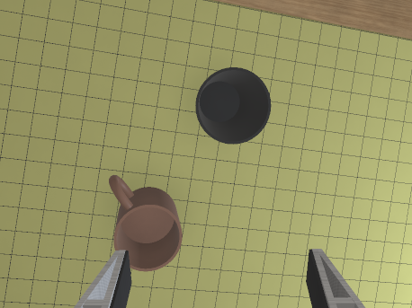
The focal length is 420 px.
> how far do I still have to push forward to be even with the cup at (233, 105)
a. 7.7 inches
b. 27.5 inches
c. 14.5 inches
c
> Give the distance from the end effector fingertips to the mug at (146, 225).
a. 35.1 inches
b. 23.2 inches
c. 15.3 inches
c
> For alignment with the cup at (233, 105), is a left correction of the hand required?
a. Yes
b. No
b
